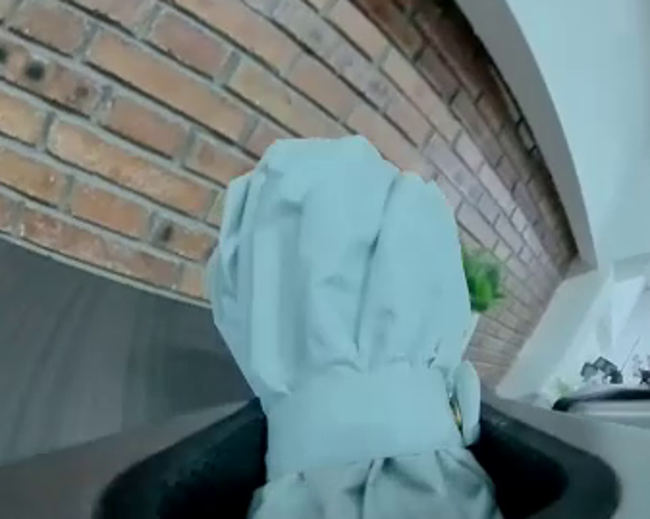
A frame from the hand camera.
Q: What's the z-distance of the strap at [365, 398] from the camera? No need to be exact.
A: 93 millimetres
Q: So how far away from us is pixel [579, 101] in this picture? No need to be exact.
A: 508 millimetres
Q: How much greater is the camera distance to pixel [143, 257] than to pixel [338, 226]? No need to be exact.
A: 298 millimetres
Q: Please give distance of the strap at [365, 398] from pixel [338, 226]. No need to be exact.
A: 60 millimetres
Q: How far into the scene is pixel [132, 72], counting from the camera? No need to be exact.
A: 305 millimetres
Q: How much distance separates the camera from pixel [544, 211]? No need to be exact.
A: 855 millimetres
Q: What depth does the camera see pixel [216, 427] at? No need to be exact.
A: 90 millimetres
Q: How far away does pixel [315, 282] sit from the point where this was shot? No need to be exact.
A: 99 millimetres
